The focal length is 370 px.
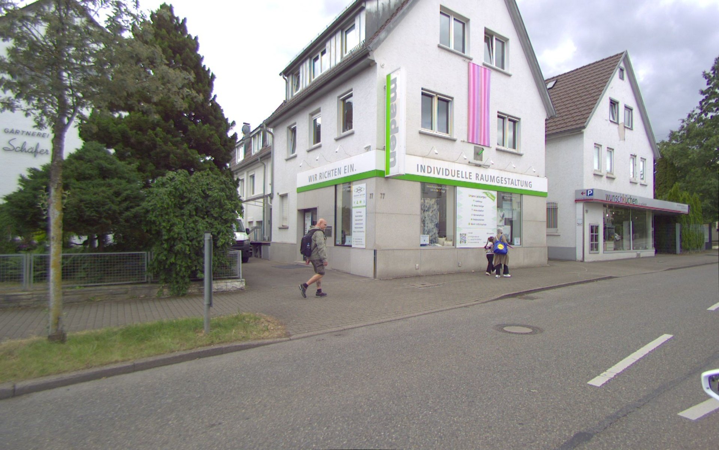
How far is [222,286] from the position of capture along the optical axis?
8.93m

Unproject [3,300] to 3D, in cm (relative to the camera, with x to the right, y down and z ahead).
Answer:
(-661, 129, 679)

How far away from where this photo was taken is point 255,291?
856 cm

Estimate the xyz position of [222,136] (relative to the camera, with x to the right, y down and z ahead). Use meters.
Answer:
(-4.35, -2.73, 11.47)

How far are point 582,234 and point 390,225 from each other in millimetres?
12719

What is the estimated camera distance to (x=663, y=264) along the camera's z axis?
17152mm

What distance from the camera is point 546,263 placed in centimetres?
1618

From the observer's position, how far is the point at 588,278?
40.7 ft

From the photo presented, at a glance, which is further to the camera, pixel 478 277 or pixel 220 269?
pixel 478 277

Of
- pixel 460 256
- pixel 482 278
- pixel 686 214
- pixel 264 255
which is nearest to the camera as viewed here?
pixel 482 278

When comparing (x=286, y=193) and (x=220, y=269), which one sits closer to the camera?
(x=220, y=269)

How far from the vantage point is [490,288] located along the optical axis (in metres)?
9.66

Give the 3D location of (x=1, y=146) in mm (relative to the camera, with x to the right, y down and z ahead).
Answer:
(-13694, -2981, 13993)

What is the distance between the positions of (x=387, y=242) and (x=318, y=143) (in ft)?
17.2

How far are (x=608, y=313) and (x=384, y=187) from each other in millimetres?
6750

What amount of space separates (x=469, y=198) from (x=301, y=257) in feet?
26.3

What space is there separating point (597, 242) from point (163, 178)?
20852 millimetres

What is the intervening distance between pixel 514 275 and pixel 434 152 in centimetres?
483

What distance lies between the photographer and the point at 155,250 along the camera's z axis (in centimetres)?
811

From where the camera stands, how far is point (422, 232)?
14113mm

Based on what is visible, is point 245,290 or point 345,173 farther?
point 345,173

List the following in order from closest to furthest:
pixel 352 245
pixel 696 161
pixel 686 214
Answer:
pixel 352 245
pixel 686 214
pixel 696 161

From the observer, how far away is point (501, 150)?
15154mm
